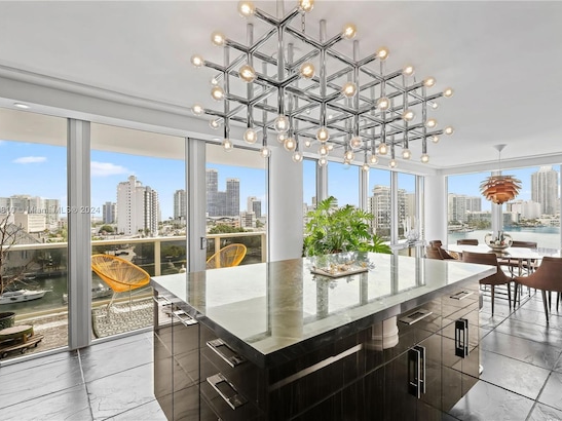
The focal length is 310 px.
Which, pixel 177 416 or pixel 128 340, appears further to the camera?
pixel 128 340

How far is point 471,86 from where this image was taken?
2.80m

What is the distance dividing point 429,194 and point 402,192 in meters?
1.12

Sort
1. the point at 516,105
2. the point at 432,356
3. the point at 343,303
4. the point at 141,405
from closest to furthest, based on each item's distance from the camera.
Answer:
the point at 343,303, the point at 432,356, the point at 141,405, the point at 516,105

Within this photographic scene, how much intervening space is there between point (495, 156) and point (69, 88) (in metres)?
7.02

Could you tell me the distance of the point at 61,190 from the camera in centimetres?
320

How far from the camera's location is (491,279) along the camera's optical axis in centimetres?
386

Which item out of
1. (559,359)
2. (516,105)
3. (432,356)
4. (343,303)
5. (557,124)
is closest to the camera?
(343,303)

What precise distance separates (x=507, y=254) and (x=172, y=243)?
472 cm

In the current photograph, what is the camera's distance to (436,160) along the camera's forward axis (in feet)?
21.7

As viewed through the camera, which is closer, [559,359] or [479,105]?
[559,359]

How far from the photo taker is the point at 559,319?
365 centimetres

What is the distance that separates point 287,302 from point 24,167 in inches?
120

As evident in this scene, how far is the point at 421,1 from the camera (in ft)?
5.48

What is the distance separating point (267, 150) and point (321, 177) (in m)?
3.02

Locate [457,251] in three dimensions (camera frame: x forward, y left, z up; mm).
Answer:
(4819, -2851, -654)

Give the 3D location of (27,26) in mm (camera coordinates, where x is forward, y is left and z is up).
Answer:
(2003, 1571, 1145)

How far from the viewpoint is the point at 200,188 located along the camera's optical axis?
3.93m

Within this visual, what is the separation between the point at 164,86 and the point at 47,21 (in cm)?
102

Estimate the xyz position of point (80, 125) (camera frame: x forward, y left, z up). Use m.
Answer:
(3.25, 2.03, 0.86)

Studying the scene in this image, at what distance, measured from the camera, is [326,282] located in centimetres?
191

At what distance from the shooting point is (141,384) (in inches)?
100

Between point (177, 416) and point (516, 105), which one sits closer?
point (177, 416)
